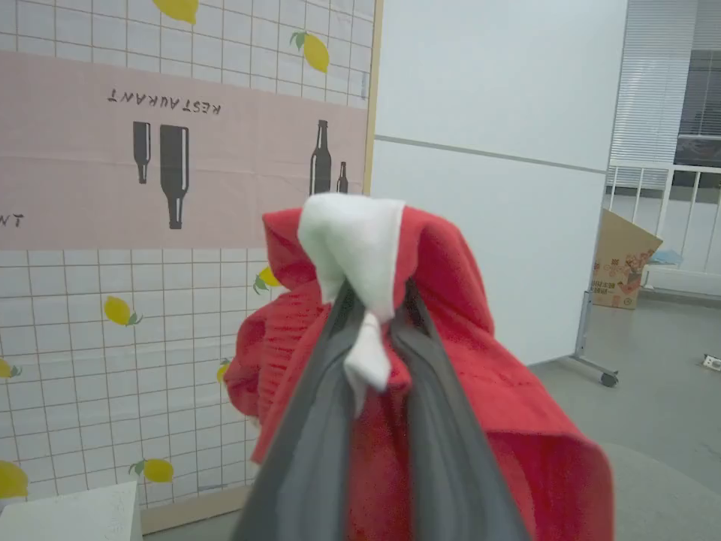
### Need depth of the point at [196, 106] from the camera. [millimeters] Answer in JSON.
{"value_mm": 619}

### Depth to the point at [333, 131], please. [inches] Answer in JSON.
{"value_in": 29.1}

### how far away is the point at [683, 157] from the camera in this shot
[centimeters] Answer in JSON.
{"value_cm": 239.7}

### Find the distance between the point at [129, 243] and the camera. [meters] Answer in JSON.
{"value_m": 0.625}

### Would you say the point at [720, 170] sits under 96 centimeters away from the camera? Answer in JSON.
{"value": false}

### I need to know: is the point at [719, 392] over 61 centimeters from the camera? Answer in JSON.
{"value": true}

